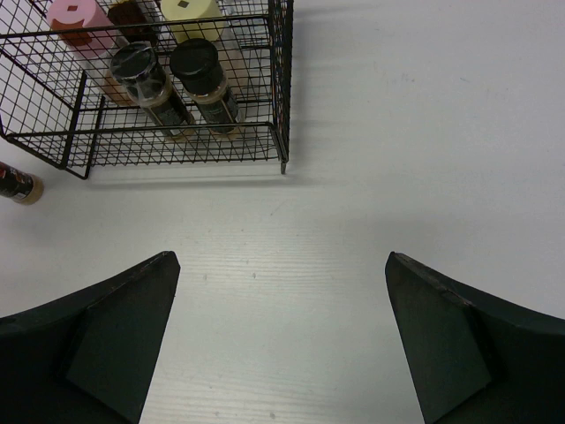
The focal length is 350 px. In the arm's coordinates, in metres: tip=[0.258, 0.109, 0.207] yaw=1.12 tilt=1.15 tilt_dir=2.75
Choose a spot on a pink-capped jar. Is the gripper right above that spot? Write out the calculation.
Pink-capped jar: pixel (75, 16)
Spot straight below the gripper: (311, 291)
Error right in the picture: about -0.193 m
Error up in the picture: about 0.231 m
Picture right, in the arm's axes = (cos(yaw), sin(yaw)) = (cos(1.12), sin(1.12)) = (0.436, 0.900)
Picture up, in the arm's axes = (-sin(yaw), cos(yaw)) = (-0.900, 0.436)
Move = error right * picture right + error up * picture up = -0.193 * (0.436, 0.900) + 0.231 * (-0.900, 0.436) = (-0.292, -0.073) m
Target = tip + move = (0.258, 0.109) + (-0.292, -0.073) = (-0.034, 0.036) m
Distance to move = sqrt((-0.292)^2 + (-0.073)^2) = 0.301 m
Lined up (within 0.02 m)? 0.301 >= 0.02, so no
